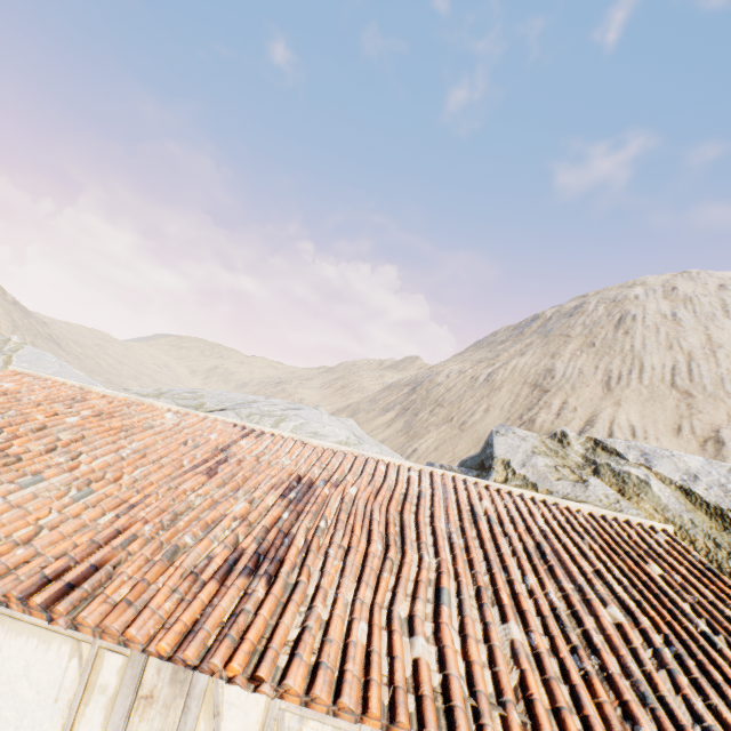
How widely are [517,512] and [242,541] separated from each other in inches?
157

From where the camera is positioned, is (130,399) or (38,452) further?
(130,399)

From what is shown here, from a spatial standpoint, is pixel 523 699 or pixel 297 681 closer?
pixel 297 681

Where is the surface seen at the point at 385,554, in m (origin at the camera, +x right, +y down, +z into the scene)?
(0.21, 2.00, 3.86)

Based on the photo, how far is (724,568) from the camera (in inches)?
373

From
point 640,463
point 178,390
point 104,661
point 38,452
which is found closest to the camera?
point 104,661

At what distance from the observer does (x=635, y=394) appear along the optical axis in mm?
37844

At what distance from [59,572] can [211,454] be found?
8.29ft

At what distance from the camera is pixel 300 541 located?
12.4ft

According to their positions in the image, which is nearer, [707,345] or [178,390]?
[178,390]

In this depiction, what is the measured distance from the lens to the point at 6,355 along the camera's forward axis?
73.5ft

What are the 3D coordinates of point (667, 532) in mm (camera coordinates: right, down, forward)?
(4750, 2631, 5746)

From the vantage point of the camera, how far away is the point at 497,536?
181 inches

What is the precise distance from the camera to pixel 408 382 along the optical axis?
71.2 m

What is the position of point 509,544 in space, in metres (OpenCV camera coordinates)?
(1.79, 2.22, 4.54)

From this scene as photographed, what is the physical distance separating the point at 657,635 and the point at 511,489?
2732 millimetres

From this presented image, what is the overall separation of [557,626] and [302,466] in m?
3.57

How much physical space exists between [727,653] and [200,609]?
15.4ft

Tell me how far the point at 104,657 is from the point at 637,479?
14.4m

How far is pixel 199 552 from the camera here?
334 cm

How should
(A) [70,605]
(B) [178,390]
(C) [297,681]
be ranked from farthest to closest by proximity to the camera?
(B) [178,390]
(A) [70,605]
(C) [297,681]

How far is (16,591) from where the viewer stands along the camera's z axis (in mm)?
2590

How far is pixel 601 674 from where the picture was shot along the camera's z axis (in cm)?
295
